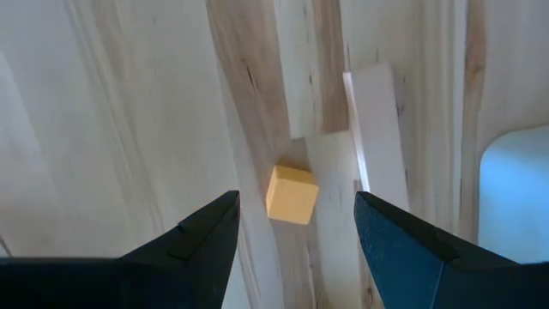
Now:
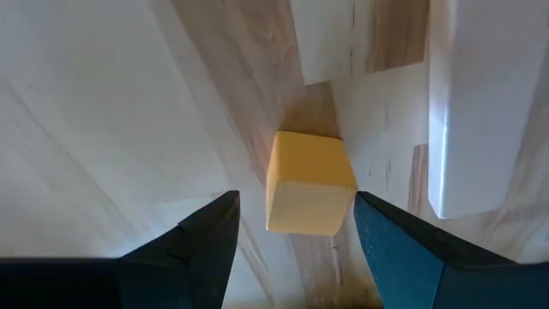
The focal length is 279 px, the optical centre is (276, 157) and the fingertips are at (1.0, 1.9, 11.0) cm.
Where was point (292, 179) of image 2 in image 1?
[285, 177]
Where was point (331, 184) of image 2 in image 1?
[307, 183]
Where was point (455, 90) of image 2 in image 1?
[366, 138]
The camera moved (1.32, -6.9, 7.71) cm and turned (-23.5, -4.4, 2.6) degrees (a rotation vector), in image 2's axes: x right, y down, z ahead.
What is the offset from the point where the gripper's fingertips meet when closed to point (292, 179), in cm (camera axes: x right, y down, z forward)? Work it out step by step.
Same point in image 1: (285, 177)
Lens distortion: small
Without the rotation = (285, 177) rotated by (23.5, 4.4, -2.6) degrees = (306, 58)
Shift in y = 58 - 179 = -121 px
Pixels from centre = 58 - 157 = -99 px
Depth = (focal length * move down - pixels from centre * move ahead) / shift = (279 * (-6.9) - (-99) * 7.71) / (-121) = (-1925.1 - (-763.29)) / (-121) = -1161.81 / (-121) = 9.6 cm
Right of the camera = (x - centre x) * depth / focal length = (292 - 276) * 9.6 / 279 = 0.6 cm
Down from the camera = (y - centre y) * depth / focal length = (179 - 157) * 9.6 / 279 = 0.8 cm
From the fingertips = (right, down, depth) - fingertips = (0.6, 0.8, 9.6) - (1.0, 1.9, 11.0) = (-0.4, -1.1, -1.4) cm
Is that point where the fingertips would close? maybe
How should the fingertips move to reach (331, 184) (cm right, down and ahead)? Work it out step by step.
Same point in image 1: (307, 183)
Lens distortion: small
Without the rotation = (307, 183) rotated by (23.5, 4.4, -2.6) degrees = (330, 63)
Shift in y = 63 - 184 = -121 px
Pixels from centre = 63 - 157 = -94 px
Depth = (focal length * move down - pixels from centre * move ahead) / shift = (279 * (-6.9) - (-94) * 7.71) / (-121) = (-1925.1 - (-724.74)) / (-121) = -1200.36 / (-121) = 9.9 cm
Right of the camera = (x - centre x) * depth / focal length = (331 - 276) * 9.9 / 279 = 2.0 cm
Down from the camera = (y - centre y) * depth / focal length = (184 - 157) * 9.9 / 279 = 1.0 cm
From the fingertips = (right, down, depth) - fingertips = (2.0, 1.0, 9.9) - (1.0, 1.9, 11.0) = (1.0, -0.9, -1.1) cm
Is that point where the fingertips would close? maybe
